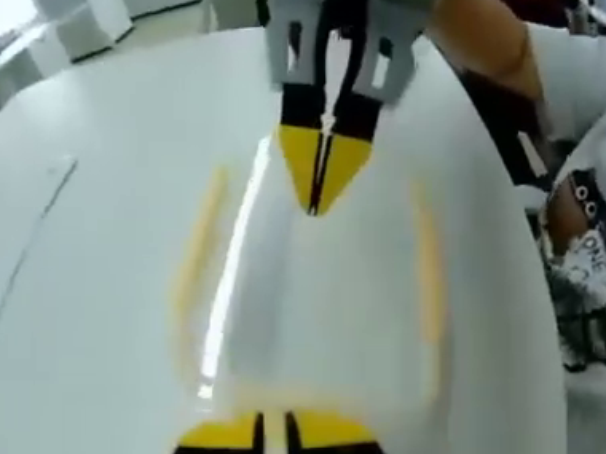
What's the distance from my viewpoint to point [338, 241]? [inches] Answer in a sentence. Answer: Point [338, 241] lies at roughly 11.3 in from the camera.
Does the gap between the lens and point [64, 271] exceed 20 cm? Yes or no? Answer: Yes.
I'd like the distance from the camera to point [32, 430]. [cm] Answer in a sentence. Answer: In camera coordinates, point [32, 430] has a depth of 17.9 cm.
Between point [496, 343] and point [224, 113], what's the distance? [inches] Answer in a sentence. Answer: The actual distance between point [496, 343] and point [224, 113] is close to 16.1 in.
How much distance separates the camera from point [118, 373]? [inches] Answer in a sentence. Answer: Along the camera's viewing axis, point [118, 373] is 8.6 in out.
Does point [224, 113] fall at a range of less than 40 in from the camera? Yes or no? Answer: Yes.
